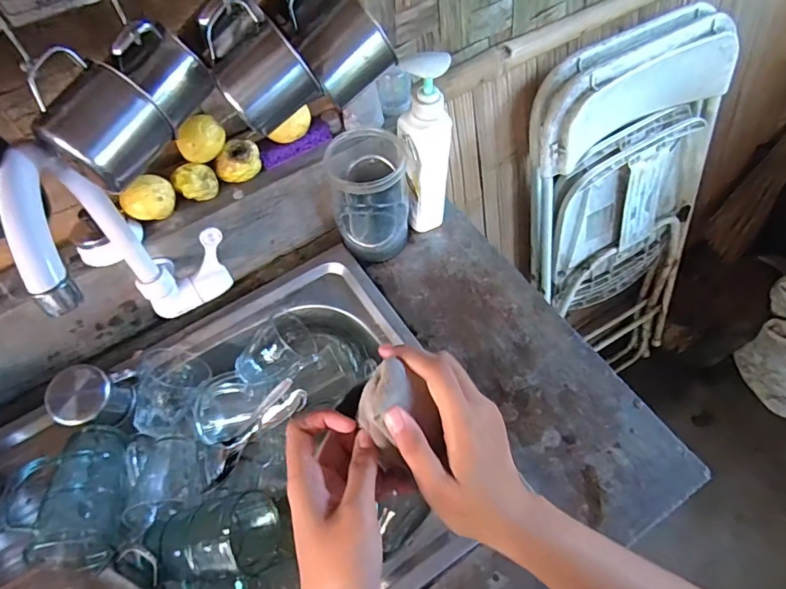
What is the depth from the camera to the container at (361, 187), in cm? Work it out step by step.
Edges: (363, 128), (370, 262)
Physical size across the line of sight ≈ 17.5 cm
Size in pixels = √((370 - 363)² + (262 - 128)²) = 134 px
Focal length ≈ 490 px
Depth = focal length · physical size / size in pixels = 490 · 17.5 / 134 = 64.0 cm
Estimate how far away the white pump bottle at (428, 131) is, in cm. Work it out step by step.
Edges: (424, 52), (424, 232)
Physical size across the line of sight ≈ 22.1 cm
Size in pixels = 232 - 52 = 180 px
Depth = focal length · physical size / size in pixels = 490 · 22.1 / 180 = 60.2 cm
